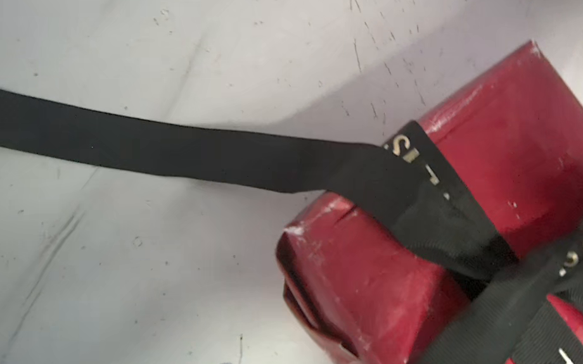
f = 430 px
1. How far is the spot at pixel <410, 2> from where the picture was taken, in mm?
251 mm
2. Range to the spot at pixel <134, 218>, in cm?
22.6 cm
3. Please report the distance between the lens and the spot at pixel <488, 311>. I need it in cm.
13.9 cm
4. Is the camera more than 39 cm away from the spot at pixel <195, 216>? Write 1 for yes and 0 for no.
0
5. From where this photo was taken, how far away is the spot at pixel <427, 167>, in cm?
15.3 cm
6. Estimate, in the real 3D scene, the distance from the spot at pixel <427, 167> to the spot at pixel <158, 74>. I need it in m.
0.152 m
